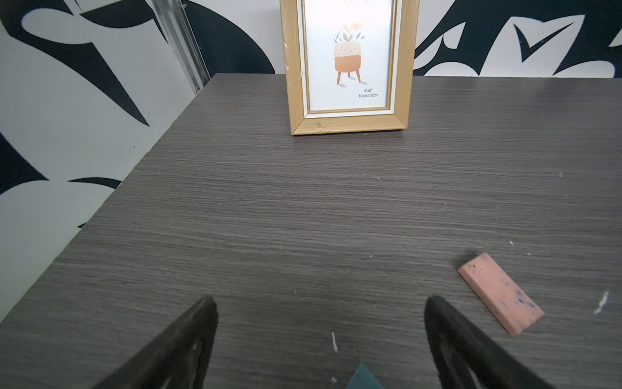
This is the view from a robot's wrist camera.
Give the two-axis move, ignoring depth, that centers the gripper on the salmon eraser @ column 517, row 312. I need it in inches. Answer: right by 5.1 inches; down by 1.7 inches
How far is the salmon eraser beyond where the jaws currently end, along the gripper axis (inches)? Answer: 1.1 inches
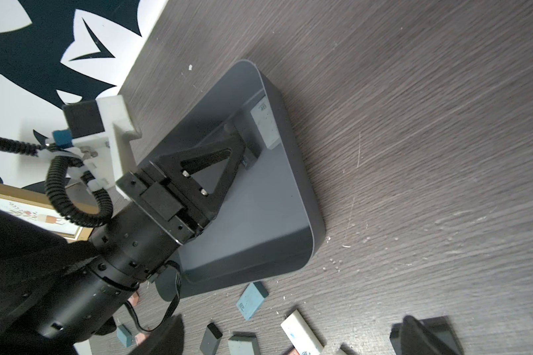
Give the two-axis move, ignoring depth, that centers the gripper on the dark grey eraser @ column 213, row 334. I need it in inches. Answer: left by 4.7 inches; down by 8.4 inches
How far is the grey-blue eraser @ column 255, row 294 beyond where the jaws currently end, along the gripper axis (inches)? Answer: 5.0 inches
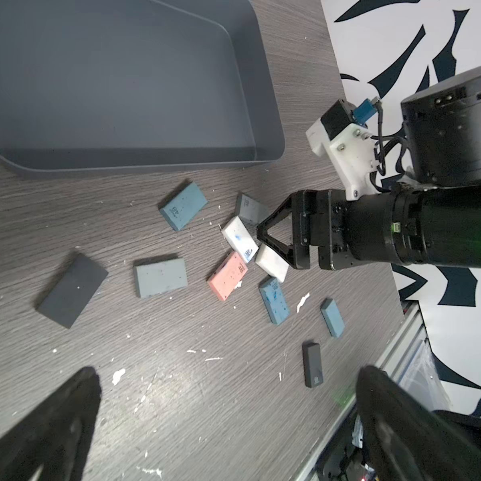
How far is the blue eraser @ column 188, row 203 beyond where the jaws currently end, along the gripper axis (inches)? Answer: 7.2 inches
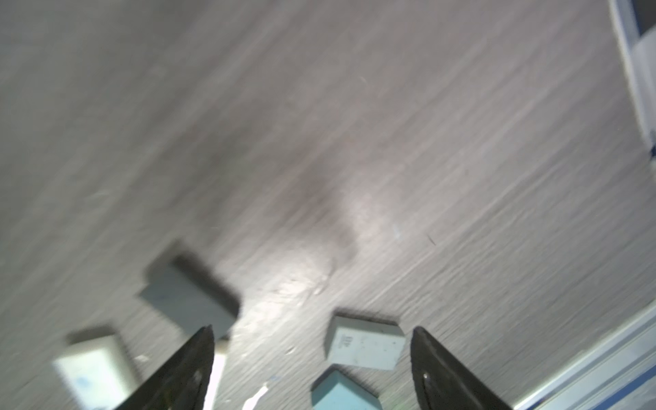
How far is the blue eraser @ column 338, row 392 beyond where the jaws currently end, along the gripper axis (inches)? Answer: 0.8 inches
